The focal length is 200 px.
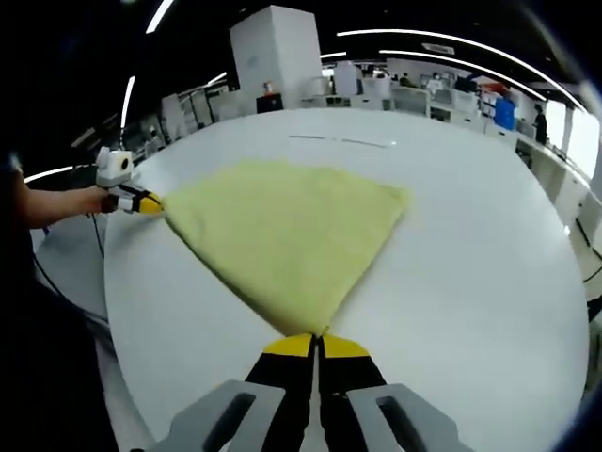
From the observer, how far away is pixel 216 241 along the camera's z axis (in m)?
0.193

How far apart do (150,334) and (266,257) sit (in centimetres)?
14.6

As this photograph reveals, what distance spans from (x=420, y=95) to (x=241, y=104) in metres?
2.756

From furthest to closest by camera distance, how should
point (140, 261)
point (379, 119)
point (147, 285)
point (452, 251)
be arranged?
point (379, 119) → point (140, 261) → point (147, 285) → point (452, 251)

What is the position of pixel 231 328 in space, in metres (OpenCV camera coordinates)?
(-0.060, 0.067, 0.133)

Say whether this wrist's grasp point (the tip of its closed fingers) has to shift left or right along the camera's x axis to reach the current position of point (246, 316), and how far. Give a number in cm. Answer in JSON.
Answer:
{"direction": "left", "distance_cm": 6.0}

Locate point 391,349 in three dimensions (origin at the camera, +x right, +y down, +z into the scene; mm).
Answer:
(51, 69, 105)

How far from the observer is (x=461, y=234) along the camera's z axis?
6.22 inches

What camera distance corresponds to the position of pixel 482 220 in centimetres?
16.9

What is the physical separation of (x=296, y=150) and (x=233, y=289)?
342mm

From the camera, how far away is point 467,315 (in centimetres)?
10.4

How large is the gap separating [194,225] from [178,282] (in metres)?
0.088

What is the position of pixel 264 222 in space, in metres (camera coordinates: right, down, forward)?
(-0.048, -0.019, 0.203)

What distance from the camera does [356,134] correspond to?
0.448 meters

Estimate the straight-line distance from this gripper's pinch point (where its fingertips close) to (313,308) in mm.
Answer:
14

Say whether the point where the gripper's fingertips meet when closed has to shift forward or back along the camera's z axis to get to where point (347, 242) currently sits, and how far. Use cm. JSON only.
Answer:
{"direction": "forward", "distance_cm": 3.3}

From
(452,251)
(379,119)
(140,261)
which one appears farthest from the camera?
(379,119)

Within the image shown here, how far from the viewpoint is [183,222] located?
241 millimetres

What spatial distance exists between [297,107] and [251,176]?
2.777 meters

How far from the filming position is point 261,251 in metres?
0.173

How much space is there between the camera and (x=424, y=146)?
14.18 inches

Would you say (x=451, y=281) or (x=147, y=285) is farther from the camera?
(x=147, y=285)

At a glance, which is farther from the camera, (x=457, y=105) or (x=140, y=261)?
(x=457, y=105)

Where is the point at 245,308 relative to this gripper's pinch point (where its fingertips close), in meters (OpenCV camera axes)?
(-0.063, -0.002, 0.016)

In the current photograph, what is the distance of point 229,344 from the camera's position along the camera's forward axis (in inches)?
4.89
